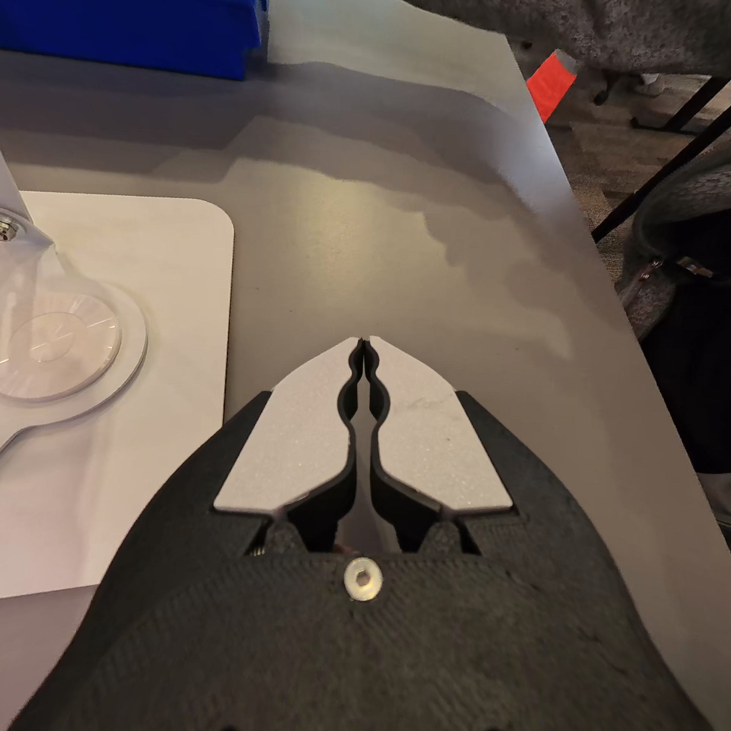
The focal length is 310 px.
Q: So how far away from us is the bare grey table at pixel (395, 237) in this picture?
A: 0.24 m
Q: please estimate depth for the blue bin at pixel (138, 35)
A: 0.24 m
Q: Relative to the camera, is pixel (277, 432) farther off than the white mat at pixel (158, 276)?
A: no
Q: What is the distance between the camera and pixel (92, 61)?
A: 0.26 m
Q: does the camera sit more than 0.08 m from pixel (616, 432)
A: yes
